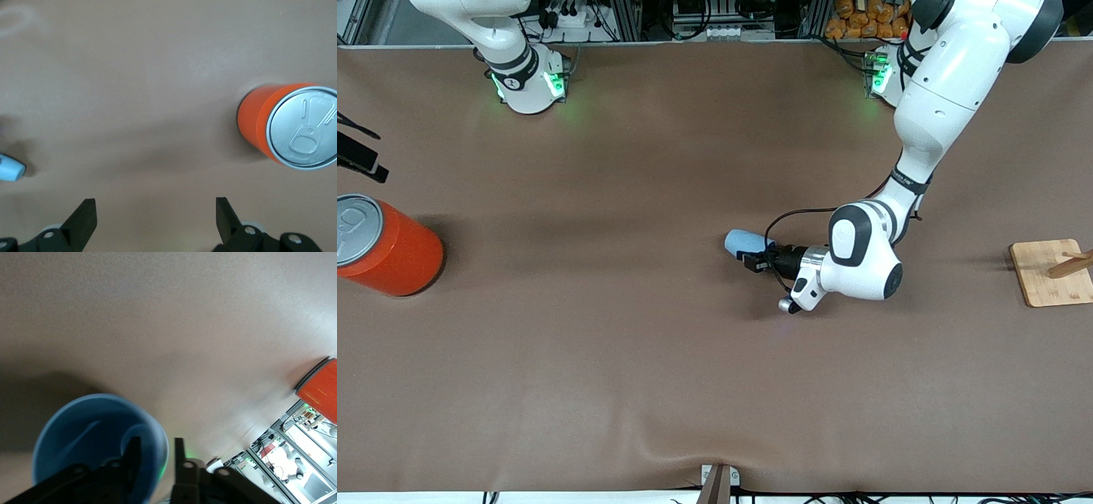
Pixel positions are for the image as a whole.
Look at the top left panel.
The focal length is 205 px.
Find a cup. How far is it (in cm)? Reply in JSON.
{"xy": [9, 167], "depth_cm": 64.2}
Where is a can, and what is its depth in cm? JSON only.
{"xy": [295, 126], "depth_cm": 39.0}
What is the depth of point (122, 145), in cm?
64.8
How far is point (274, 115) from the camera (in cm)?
39.2
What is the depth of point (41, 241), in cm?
10.2
